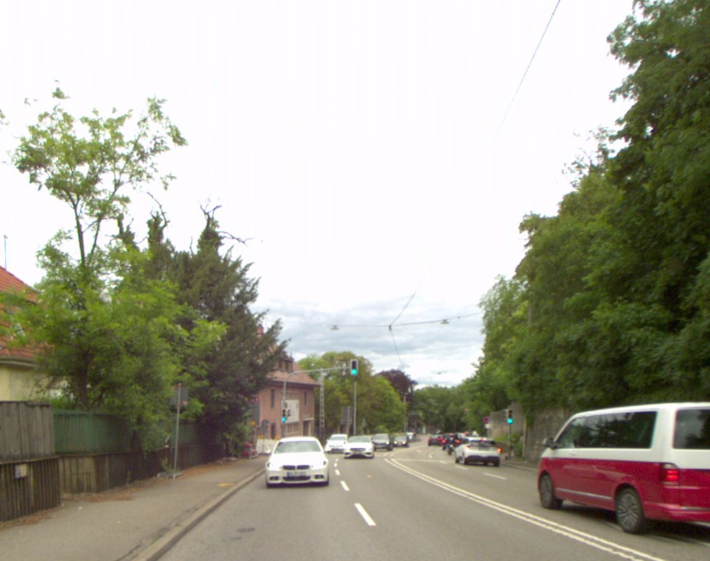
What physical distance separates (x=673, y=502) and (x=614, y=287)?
15.1 metres

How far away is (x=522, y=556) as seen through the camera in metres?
7.99

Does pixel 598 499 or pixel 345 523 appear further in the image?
pixel 345 523

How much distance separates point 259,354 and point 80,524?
54.8 feet

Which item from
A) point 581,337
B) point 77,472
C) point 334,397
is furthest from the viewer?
point 334,397

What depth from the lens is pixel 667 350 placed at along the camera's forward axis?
61.9ft

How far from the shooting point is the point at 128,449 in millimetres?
14884

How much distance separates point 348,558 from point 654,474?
14.2 feet

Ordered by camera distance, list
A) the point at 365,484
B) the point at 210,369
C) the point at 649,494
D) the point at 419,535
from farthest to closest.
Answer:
the point at 210,369 → the point at 365,484 → the point at 419,535 → the point at 649,494

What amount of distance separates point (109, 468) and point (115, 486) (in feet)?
1.98

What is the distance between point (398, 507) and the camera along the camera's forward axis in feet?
44.1

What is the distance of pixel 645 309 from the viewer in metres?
20.9

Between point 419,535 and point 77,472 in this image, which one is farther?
point 77,472

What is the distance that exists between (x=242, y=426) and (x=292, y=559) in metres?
24.2

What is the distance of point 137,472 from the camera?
48.9 ft

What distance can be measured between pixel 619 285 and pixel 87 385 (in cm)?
1728

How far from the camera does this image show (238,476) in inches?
774

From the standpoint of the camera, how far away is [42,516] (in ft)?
30.0

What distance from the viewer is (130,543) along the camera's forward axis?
748 centimetres

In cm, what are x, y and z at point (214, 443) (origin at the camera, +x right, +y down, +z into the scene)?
(-668, 749, 2652)

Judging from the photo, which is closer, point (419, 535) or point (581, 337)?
point (419, 535)

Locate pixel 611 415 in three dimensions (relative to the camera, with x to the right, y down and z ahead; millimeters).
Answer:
(9279, 5065, 22747)

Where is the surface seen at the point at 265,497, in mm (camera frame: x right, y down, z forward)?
(-2374, 5573, 14551)
